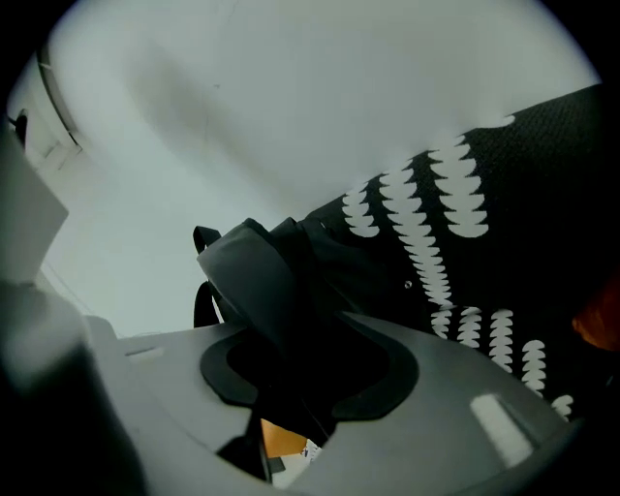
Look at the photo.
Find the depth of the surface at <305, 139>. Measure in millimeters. 195 millimeters.
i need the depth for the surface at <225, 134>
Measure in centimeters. Looks like 21.5 centimeters.
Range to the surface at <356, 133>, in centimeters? It's 16.3 centimeters away.
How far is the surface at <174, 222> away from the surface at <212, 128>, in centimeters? Somewhere around 81.8 centimeters.
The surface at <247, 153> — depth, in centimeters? It's roughly 24.6 centimeters from the lens.
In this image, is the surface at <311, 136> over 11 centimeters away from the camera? Yes
